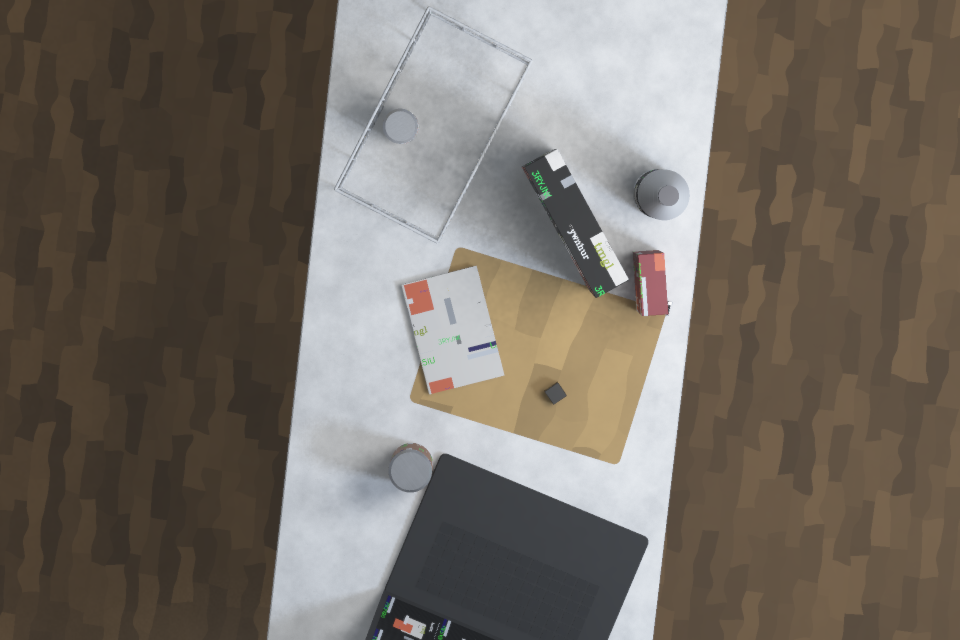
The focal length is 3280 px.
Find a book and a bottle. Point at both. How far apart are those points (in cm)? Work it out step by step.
Book: pixel (452, 330), depth ≈ 506.6 cm
Bottle: pixel (661, 194), depth ≈ 476.8 cm
Difference in the image plane ≈ 36.6 cm
Depth difference = 506.6 - 476.8 = 29.8 cm
Straight-line distance = √(difference in the image plane² + depth difference²) = √(36.6² + 29.8²) = 47.2 cm
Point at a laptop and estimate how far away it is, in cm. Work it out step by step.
Position in the image: (504, 565)
Edge pixels: (403, 545), (610, 631)
Size in pixels = √((610 - 403)² + (631 - 545)²) = 224 px
Real size ≈ 34.8 cm
Depth = focal length · real size / size in pixels = 3280 · 34.8 / 224 = 509.6 cm
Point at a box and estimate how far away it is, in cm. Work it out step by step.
Position in the image: (650, 282)
Edge pixels: (648, 251), (652, 314)
Size in pixels = √((652 - 648)² + (314 - 251)²) = 63 px
Real size ≈ 9.4 cm
Depth = focal length · real size / size in pixels = 3280 · 9.4 / 63 = 489.4 cm
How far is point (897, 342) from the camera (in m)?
5.765
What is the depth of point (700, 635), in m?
5.790
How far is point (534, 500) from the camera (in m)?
5.080
